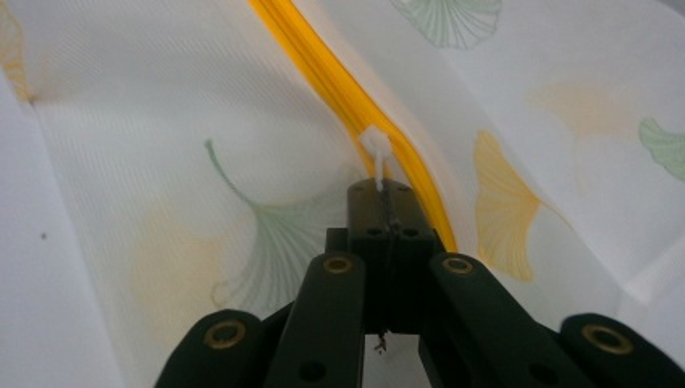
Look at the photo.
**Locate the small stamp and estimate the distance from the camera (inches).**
No small stamp in view, so I can't say.

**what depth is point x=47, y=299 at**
Around 4.2 inches.

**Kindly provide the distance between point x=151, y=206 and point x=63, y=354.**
Approximately 2.0 inches.

